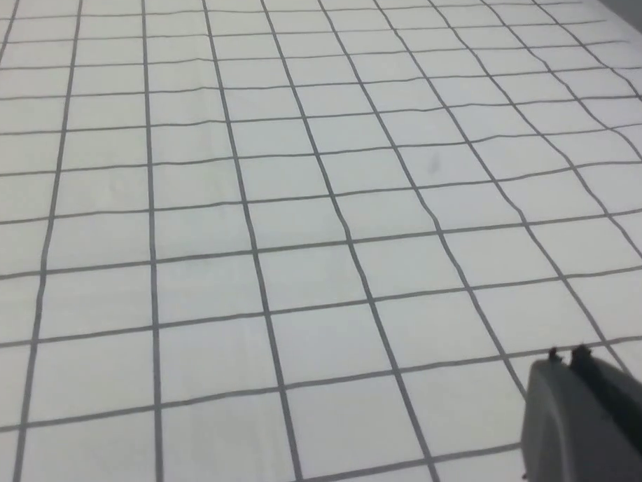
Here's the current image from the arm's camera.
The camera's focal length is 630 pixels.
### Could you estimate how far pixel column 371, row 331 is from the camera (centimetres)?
27.7

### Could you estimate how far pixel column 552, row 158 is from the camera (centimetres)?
38.3

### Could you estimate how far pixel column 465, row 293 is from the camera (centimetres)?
29.7

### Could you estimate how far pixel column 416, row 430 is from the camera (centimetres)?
24.3

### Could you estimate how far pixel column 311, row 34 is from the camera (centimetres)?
48.7

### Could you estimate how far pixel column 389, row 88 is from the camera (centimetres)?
43.5

